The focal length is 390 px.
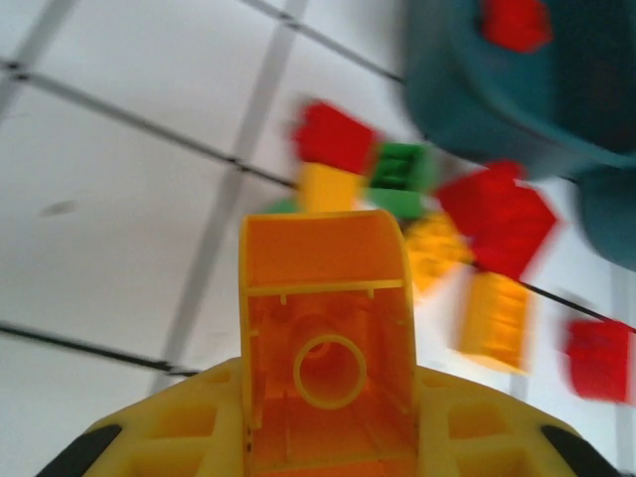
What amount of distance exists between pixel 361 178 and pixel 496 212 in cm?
7.5

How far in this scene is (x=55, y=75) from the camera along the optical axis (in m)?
0.171

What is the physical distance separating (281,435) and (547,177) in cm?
26.9

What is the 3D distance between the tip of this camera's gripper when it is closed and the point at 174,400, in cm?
3.9

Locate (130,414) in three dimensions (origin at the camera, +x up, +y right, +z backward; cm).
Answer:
(-2.7, -2.9, -6.1)

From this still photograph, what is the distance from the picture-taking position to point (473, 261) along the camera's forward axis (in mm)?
240

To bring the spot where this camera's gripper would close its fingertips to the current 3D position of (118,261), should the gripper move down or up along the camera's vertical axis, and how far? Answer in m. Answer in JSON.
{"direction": "up", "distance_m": 0.025}

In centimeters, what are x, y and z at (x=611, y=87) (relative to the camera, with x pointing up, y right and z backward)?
(10.5, 20.4, -26.8)

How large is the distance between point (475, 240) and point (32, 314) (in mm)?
223

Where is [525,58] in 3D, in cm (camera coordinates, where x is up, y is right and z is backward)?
(14.5, 16.6, -30.9)

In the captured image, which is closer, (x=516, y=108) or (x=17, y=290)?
(x=17, y=290)

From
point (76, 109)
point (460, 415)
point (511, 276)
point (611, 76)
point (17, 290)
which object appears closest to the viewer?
point (460, 415)

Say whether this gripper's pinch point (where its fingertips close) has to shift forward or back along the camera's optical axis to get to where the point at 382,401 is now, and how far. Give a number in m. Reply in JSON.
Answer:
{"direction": "back", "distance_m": 0.022}

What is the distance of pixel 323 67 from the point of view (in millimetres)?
232

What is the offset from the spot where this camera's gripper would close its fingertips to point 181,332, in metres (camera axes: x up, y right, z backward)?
(-0.005, -0.059, -0.075)

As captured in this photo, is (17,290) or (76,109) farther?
(76,109)

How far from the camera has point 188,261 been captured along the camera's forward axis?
0.176 metres

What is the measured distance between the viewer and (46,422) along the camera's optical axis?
5.63 inches

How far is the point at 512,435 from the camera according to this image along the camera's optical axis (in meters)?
0.055

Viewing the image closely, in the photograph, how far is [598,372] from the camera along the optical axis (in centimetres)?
23.7

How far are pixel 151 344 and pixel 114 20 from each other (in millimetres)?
154

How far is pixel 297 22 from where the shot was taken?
0.232 meters

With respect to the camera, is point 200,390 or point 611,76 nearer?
point 200,390

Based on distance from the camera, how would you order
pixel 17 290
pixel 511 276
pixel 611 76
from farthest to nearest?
1. pixel 611 76
2. pixel 511 276
3. pixel 17 290

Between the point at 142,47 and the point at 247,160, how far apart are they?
7.4cm

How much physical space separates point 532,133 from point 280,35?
0.487 ft

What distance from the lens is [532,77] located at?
30.8 centimetres
